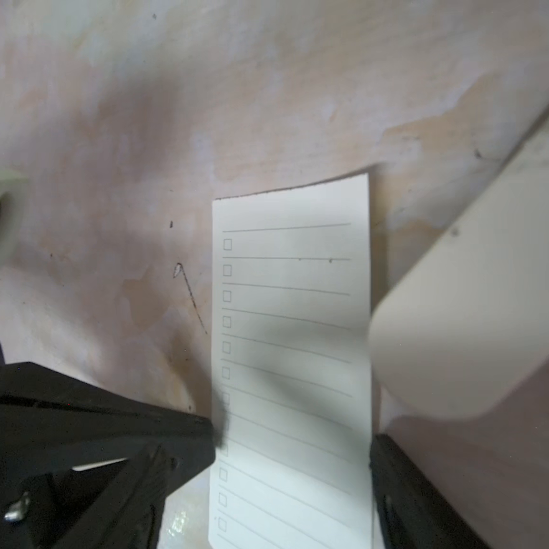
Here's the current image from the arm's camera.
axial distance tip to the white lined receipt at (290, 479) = 0.5 in
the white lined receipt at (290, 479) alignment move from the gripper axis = 0.3 in to the right; 1.1 in down
